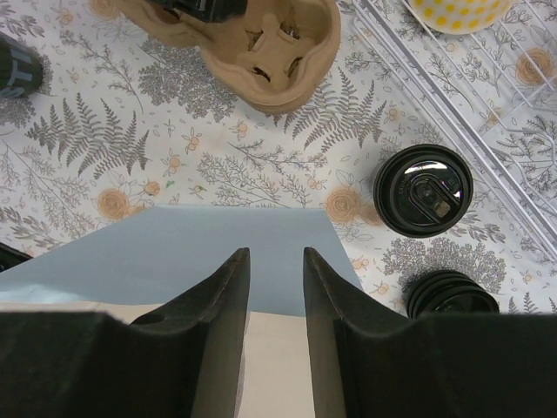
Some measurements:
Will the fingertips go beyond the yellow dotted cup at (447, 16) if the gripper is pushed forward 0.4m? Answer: Yes.
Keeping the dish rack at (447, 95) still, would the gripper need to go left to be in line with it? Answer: No.
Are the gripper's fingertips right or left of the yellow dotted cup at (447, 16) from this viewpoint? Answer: Left.
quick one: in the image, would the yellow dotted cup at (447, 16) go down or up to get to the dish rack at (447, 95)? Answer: Down.
